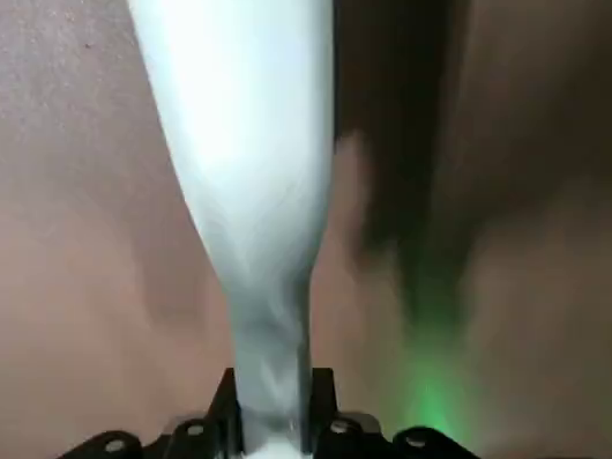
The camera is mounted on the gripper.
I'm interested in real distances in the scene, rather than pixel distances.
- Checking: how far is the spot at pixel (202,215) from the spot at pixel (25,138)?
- 10.5 centimeters
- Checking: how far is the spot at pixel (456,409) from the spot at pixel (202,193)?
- 23.6 centimeters
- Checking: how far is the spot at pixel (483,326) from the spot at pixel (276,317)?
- 14.0 centimeters
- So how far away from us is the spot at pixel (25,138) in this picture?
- 16.5 centimeters
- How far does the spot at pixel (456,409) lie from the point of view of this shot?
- 26.9 centimeters
